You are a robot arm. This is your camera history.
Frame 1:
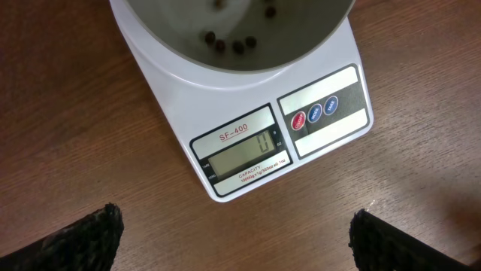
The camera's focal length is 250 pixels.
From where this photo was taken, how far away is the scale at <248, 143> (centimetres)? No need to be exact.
19 cm
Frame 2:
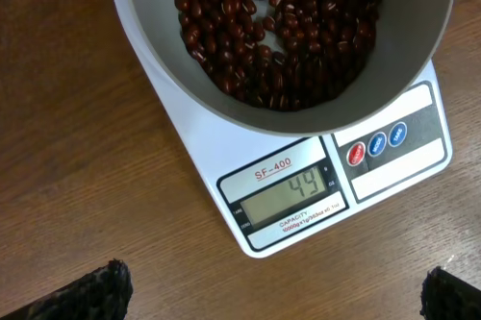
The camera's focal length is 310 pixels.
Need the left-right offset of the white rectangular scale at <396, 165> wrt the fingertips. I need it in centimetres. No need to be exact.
right 7 cm
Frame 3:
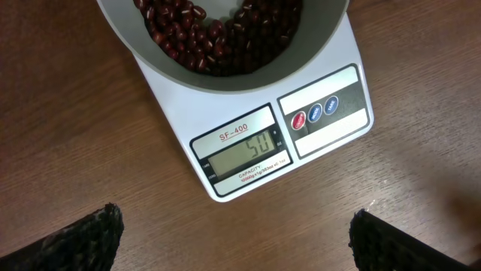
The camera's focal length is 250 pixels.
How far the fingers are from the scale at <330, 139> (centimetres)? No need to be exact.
14 cm
